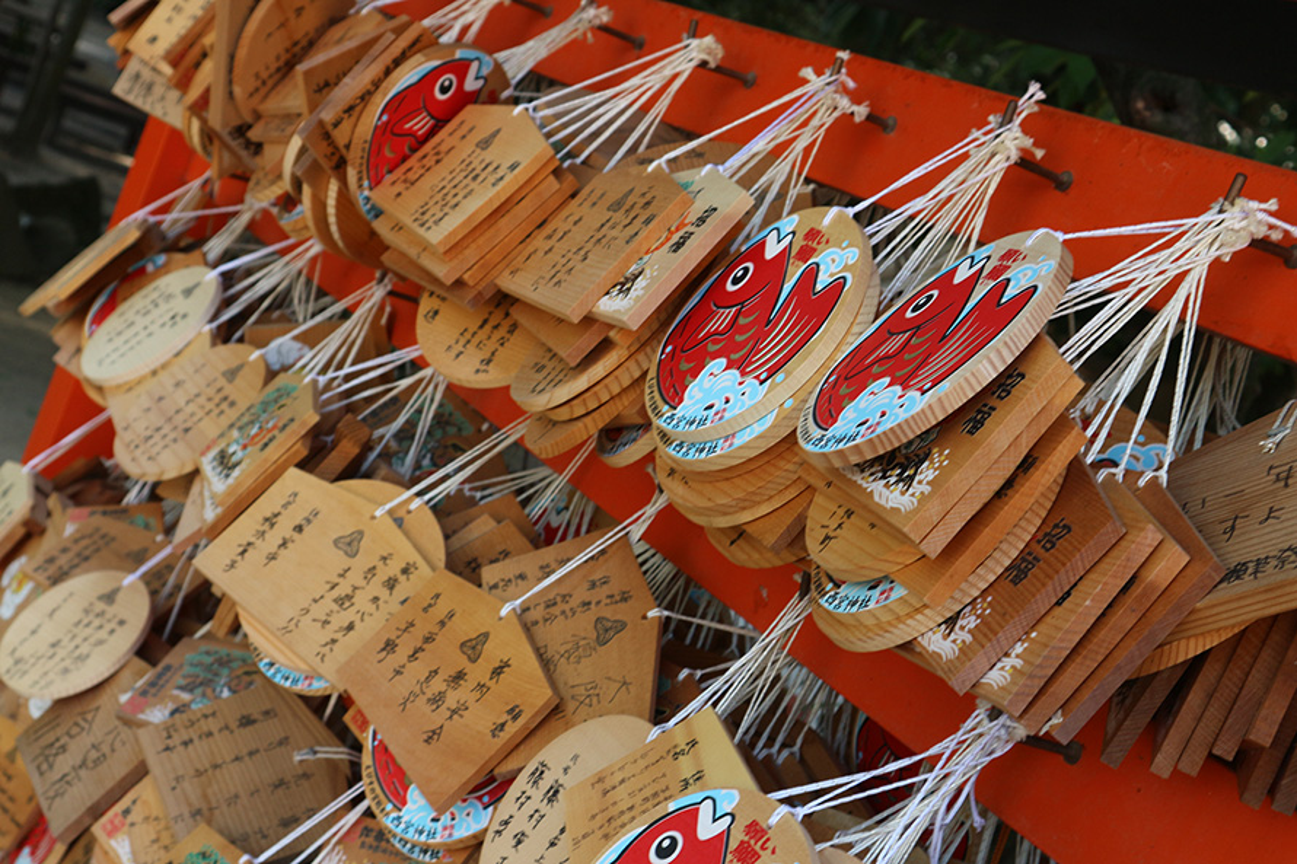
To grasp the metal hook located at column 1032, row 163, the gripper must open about 6 mm.
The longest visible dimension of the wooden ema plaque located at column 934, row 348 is 96 mm.
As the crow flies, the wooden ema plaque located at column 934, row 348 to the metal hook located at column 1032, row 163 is 125 mm.
